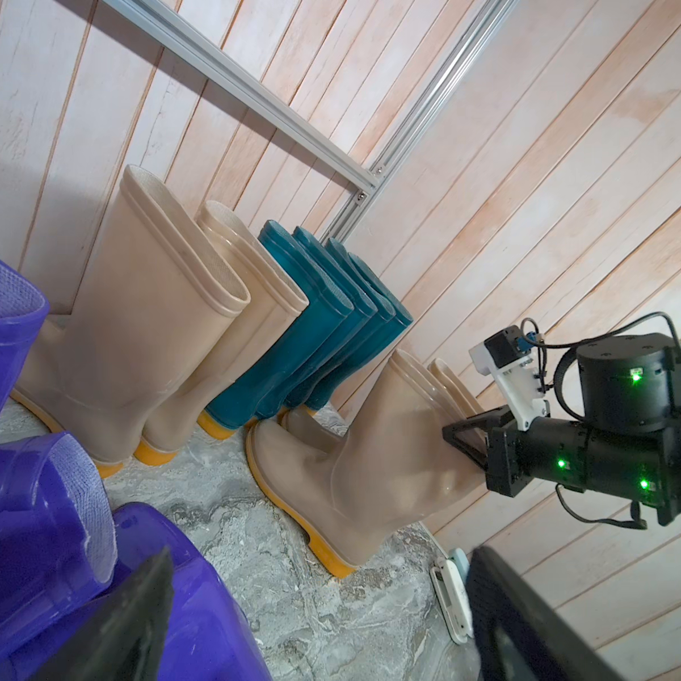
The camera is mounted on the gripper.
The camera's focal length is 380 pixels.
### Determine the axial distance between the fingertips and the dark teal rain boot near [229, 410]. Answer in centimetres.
36.4 cm

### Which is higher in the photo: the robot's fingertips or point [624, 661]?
the robot's fingertips

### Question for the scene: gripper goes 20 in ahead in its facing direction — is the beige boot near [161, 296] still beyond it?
no

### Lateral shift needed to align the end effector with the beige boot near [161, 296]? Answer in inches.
left: 5.1 in

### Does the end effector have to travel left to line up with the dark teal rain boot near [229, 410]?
yes

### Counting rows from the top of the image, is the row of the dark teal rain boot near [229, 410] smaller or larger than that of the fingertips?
smaller

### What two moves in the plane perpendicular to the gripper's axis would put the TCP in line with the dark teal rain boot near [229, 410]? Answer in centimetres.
left: 12.3 cm / down: 21.5 cm

